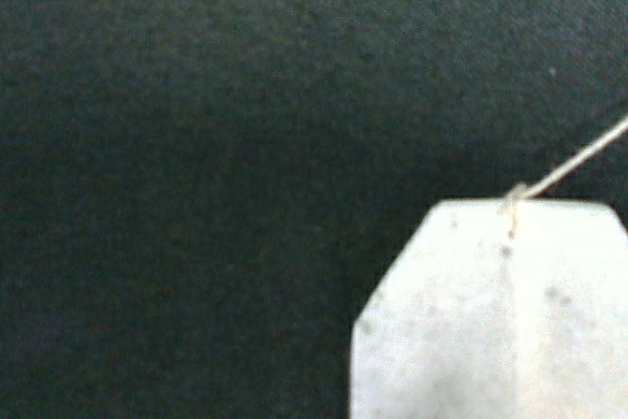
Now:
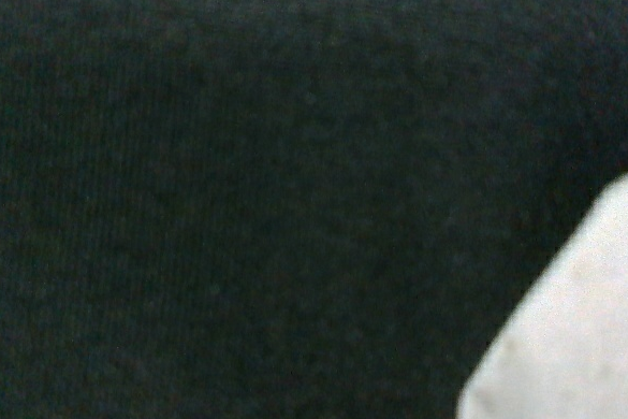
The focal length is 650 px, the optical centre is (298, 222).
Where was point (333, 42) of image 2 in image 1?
[298, 127]
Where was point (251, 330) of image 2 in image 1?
[252, 290]
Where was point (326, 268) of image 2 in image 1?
[295, 255]
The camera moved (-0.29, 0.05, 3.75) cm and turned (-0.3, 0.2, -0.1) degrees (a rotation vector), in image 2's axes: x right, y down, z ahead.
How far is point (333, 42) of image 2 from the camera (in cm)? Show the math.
Same point in image 1: (298, 127)
Lens distortion: small
Corrected for the turn = (298, 127) rotated by (0.3, -0.2, 0.1) degrees = (296, 124)
Shift in y = 124 − 42 = 82 px
Pixels from centre = 124 − 222 = -98 px
Depth = (focal length × move down − pixels from centre × move ahead) / shift = (650 × 0.05 − (-98) × 3.75) / 82 = (32.5 − (-367.5)) / 82 = 400 / 82 = 4.9 cm
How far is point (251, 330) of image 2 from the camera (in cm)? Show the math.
Same point in image 1: (252, 290)
Lens distortion: small
Corrected for the turn = (252, 290) rotated by (0.3, -0.2, 0.1) degrees = (250, 286)
Shift in y = 286 − 330 = -44 px
Pixels from centre = 286 − 222 = 64 px
Depth = (focal length × move down − pixels from centre × move ahead) / shift = (650 × 0.05 − 64 × 3.75) / (-44) = (32.5 − 240) / (-44) = -207.5 / (-44) = 4.7 cm
